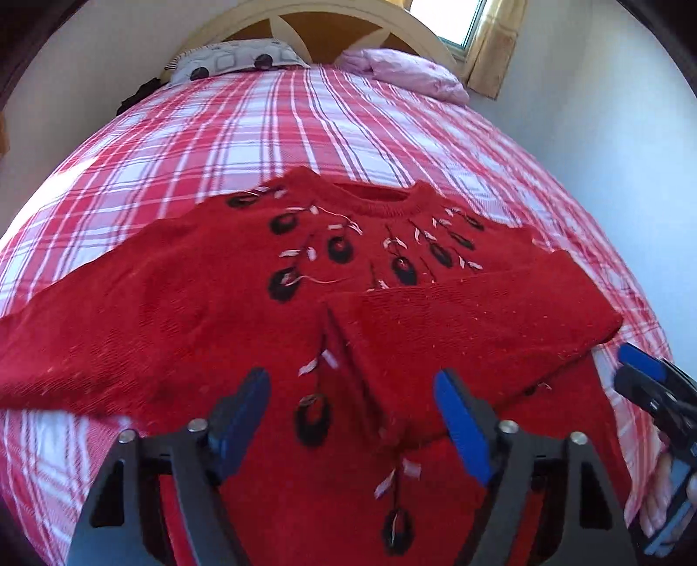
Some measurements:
distance between the red-and-white plaid bedspread at pixel (217, 130) and the pink pillow at pixel (404, 73) (cm): 96.2
the red-and-white plaid bedspread at pixel (217, 130) distance from viewpoint (cm): 31.9
closer to camera (the pink pillow at pixel (404, 73) vs point (303, 148)): point (303, 148)
viewer distance to point (430, 424) (cm): 13.2
deeper object, point (168, 148) vs point (446, 481): point (168, 148)
point (350, 271) camera distance (cm): 19.3
